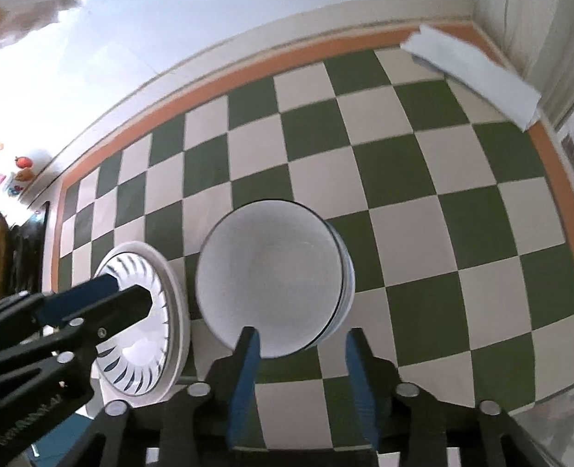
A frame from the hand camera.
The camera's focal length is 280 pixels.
range offset the spot at 165,40 behind the spot at 301,359:
7 centimeters
the spot at 201,131 / the spot at 291,132 distance:
15 centimeters
the spot at 343,62 range from camera:
35 centimeters
range the spot at 301,359 to the spot at 67,281:
49 centimeters
the spot at 291,132 depth:
34 centimeters
depth of the spot at 201,131:
40 centimeters
the spot at 152,44 depth:
35 centimeters
the spot at 67,281 z distance from camera:
44 centimeters
